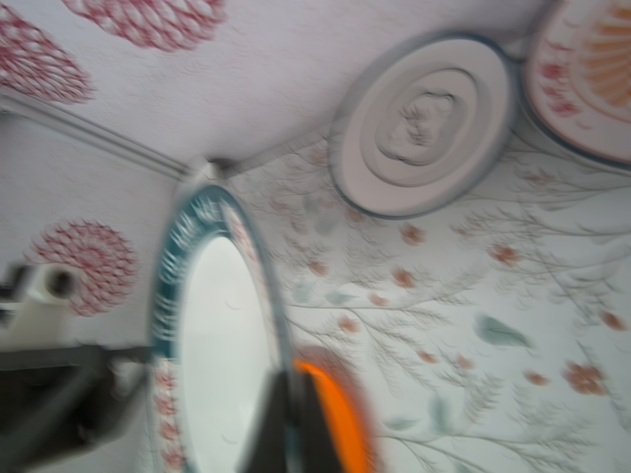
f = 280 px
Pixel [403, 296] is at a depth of 26.8 centimeters.
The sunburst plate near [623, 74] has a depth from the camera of 20.2 centimeters.
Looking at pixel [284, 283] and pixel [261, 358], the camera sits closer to pixel [261, 358].
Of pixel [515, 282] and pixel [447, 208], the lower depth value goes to pixel [515, 282].
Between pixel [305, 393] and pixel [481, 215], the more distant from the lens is pixel [481, 215].
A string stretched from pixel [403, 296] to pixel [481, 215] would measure 9.3 centimeters.
